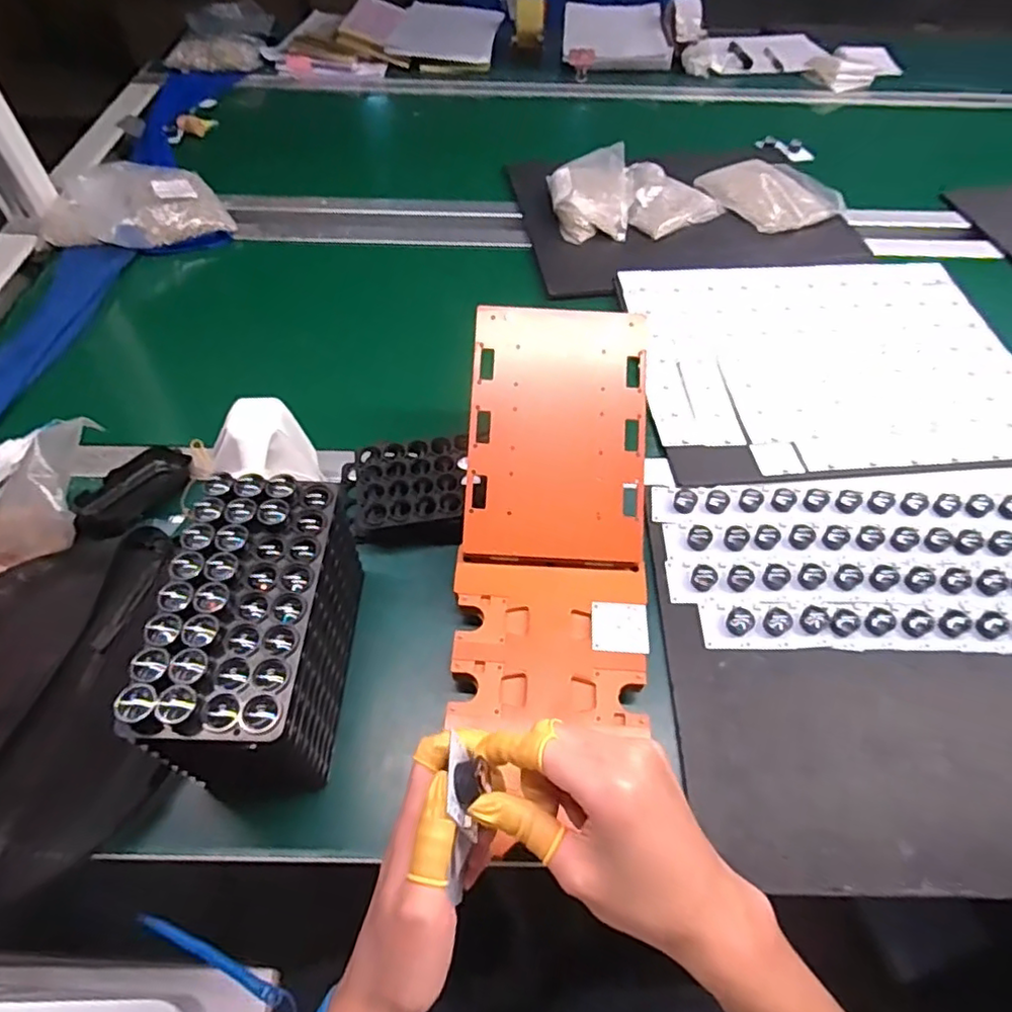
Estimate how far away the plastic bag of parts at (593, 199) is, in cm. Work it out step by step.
Opposite edges: (618, 142), (617, 241)
Actual size ≈ 15.1 cm
Size in the image = √((618 - 617)² + (241 - 142)²) = 99 px
Focal length ≈ 620 px
Distance from the camera = focal length × actual size / size in the image = 620 × 15.1 / 99 = 94.6 cm
